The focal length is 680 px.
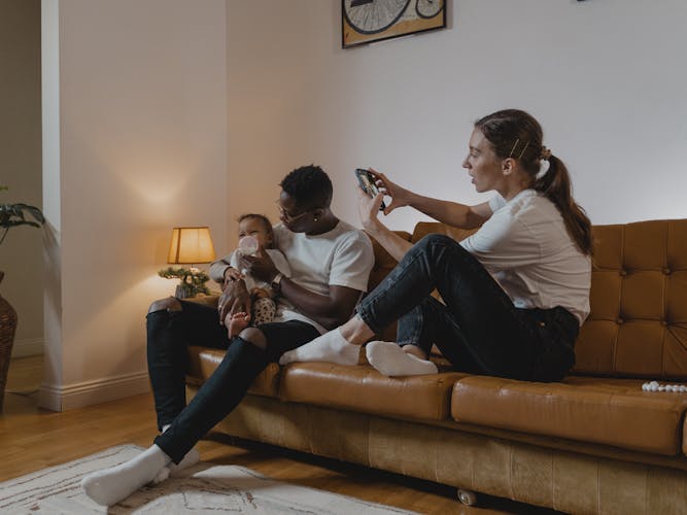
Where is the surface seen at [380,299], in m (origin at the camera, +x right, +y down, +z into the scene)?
(0.10, 0.12, 1.93)

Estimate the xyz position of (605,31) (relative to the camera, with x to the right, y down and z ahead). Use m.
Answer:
(1.09, -0.94, 2.85)

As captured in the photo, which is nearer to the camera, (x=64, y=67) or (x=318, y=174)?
(x=318, y=174)

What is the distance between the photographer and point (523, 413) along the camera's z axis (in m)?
1.71

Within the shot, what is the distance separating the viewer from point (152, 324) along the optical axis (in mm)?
2400

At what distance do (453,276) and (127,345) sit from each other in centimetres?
206

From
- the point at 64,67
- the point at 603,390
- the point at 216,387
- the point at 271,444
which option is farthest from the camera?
the point at 64,67

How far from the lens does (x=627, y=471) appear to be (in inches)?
65.2

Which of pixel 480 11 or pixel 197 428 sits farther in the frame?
pixel 480 11

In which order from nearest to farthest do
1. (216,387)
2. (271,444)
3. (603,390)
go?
(603,390) → (216,387) → (271,444)

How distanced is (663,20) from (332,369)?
1.94 meters

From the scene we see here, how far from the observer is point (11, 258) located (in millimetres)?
4280

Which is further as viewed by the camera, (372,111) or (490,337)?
(372,111)

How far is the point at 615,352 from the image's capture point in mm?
2202

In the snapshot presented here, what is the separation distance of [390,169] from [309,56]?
2.77ft

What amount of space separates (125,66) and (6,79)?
139 cm

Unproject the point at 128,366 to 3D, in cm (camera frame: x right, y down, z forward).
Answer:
(-107, 54, 336)

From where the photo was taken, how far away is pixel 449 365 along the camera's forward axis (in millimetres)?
2302

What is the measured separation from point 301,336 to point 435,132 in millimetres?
1489

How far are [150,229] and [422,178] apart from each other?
1403 mm

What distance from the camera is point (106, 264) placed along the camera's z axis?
128 inches

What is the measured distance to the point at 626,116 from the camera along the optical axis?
2807 mm

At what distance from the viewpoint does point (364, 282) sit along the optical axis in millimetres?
2391
